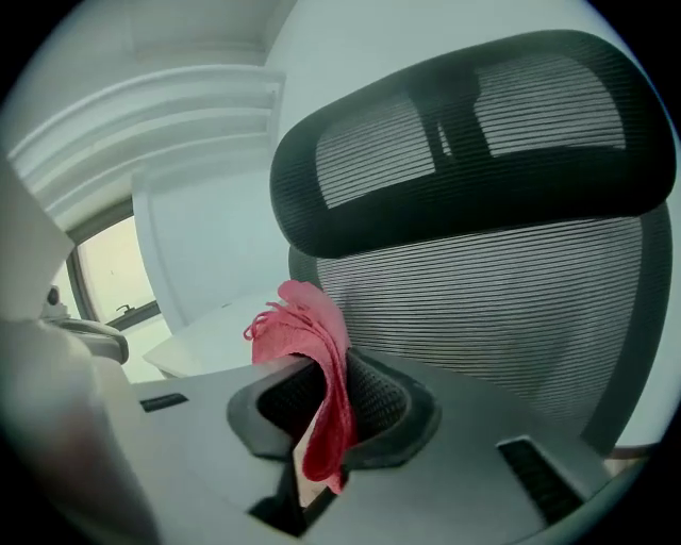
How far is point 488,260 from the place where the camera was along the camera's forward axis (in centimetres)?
10.9

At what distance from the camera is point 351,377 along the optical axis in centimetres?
9.2

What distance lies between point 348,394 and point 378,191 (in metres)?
0.158

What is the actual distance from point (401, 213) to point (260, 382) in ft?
0.487

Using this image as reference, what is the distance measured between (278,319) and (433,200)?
0.514 feet

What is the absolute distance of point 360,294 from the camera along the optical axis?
0.201 meters

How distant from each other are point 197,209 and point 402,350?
49.31 inches

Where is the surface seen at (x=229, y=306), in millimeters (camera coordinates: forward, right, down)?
(783, -618, 204)

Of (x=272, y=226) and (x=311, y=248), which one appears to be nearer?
(x=311, y=248)

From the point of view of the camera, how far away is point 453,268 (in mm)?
130

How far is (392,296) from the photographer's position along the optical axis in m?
0.172

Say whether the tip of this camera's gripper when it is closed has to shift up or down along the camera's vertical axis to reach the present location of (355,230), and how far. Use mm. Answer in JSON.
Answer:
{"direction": "up", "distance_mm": 90}

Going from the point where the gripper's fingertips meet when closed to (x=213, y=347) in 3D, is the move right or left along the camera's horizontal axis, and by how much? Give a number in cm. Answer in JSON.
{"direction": "left", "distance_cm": 36.0}

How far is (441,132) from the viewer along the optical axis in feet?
0.300

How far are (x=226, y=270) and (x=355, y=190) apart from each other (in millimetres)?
1057

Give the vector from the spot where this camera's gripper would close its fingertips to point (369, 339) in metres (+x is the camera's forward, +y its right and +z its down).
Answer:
(0.089, 0.045, 0.037)

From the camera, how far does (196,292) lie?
0.789 m

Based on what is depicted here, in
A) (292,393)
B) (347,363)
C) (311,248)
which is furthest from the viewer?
(311,248)

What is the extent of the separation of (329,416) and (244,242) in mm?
1099

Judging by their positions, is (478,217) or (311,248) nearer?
(478,217)

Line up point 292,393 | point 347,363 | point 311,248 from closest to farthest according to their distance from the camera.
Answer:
point 292,393, point 347,363, point 311,248

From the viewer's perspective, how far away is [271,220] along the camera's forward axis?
1053mm

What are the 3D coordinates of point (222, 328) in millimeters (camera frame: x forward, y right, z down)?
(492, -427, 215)

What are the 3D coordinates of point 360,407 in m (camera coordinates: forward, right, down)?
(0.083, 0.013, 0.086)

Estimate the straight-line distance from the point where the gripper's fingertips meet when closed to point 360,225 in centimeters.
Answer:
10.5

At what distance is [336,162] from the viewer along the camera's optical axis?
127 millimetres
